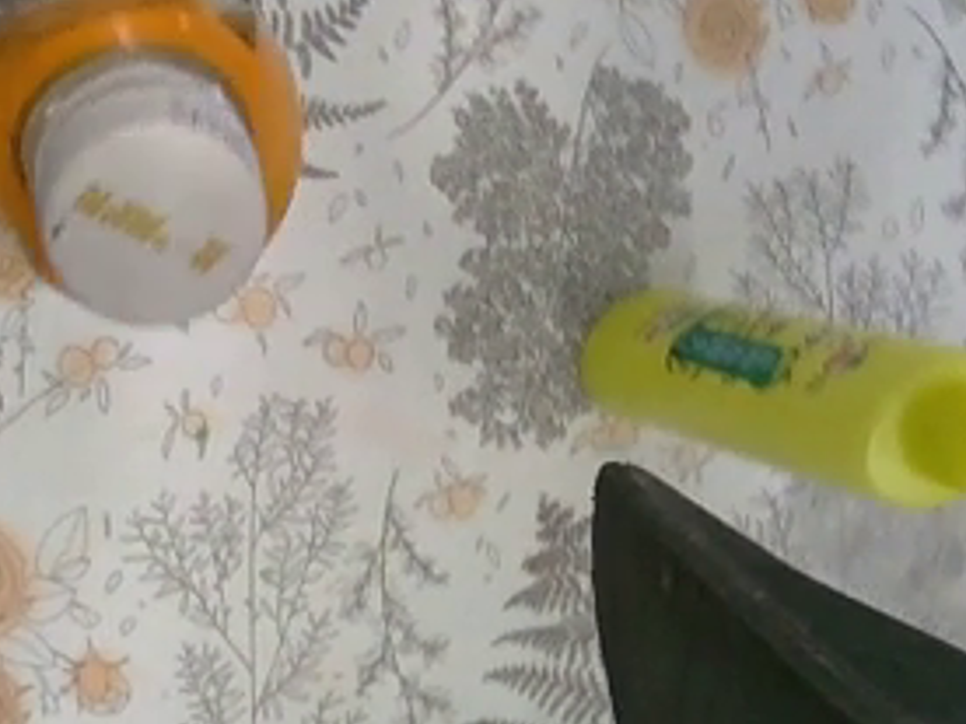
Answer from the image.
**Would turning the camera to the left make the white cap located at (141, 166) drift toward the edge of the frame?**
no

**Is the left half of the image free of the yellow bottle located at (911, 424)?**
yes

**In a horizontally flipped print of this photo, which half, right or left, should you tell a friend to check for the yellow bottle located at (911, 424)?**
left

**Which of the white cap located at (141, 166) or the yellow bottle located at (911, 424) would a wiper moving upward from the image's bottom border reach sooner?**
the yellow bottle

